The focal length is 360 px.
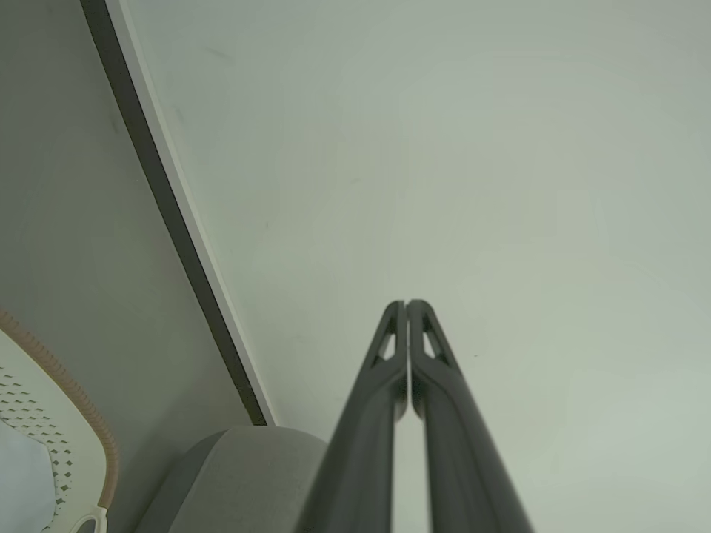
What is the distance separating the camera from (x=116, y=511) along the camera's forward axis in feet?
1.911

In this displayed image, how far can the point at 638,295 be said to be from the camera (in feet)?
2.100

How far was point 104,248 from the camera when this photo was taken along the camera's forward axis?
60.3 cm

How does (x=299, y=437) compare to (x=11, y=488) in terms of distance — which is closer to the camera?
(x=11, y=488)

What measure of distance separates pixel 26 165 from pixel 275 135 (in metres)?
0.326

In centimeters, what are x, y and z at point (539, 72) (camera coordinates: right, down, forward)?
(26.9, -28.6, 50.6)

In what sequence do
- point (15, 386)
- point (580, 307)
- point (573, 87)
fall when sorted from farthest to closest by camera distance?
point (580, 307)
point (573, 87)
point (15, 386)

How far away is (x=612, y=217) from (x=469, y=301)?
30.0 centimetres

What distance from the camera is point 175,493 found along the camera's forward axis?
607mm

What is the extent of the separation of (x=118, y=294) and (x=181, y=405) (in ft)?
0.880

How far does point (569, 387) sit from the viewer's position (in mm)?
780

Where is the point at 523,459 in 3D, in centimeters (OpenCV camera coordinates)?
(46.5, 53.8, 92.5)

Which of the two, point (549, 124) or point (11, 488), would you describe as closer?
point (11, 488)

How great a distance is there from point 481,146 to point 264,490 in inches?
25.84

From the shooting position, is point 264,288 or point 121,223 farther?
point 264,288

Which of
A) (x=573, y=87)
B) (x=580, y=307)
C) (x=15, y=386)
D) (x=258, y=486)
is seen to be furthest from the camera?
(x=580, y=307)

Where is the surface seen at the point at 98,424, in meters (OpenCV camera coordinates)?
(-0.276, 0.170, 0.404)

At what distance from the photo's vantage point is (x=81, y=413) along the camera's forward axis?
0.396m

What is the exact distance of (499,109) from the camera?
539 mm

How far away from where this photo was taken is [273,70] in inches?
22.47

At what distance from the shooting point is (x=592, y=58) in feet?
1.584

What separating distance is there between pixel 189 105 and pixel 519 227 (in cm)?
59.0

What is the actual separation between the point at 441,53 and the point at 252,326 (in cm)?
64.9
